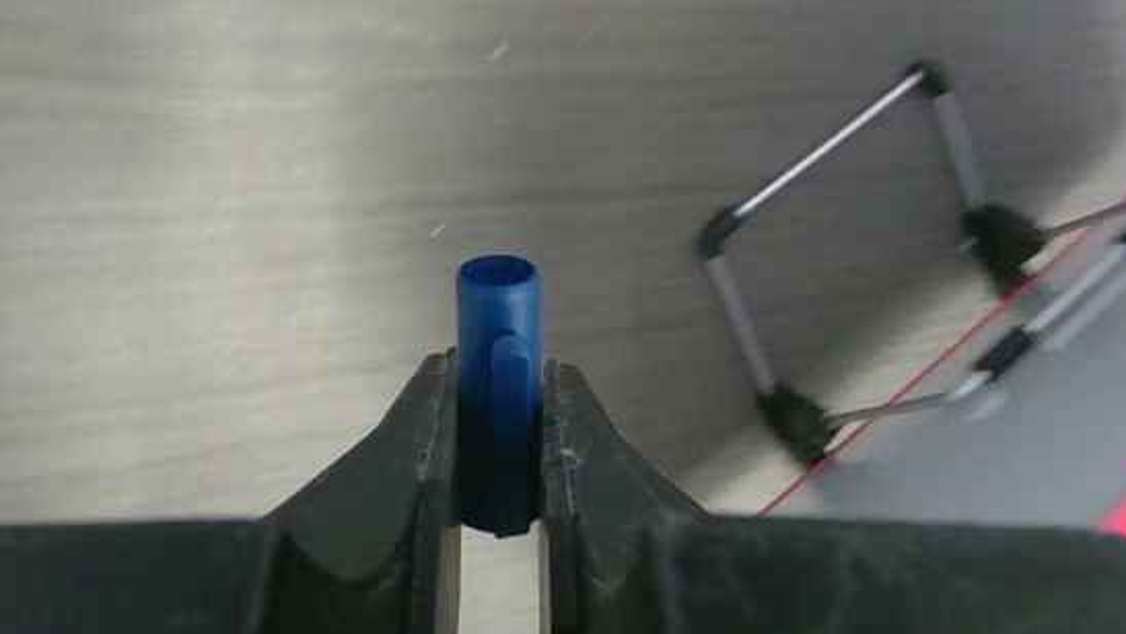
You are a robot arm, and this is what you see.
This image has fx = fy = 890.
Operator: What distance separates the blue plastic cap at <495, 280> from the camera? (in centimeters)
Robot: 11.3 cm
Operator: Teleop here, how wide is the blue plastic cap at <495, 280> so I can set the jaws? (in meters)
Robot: 0.011 m
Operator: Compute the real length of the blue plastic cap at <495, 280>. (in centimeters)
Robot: 3.7 cm
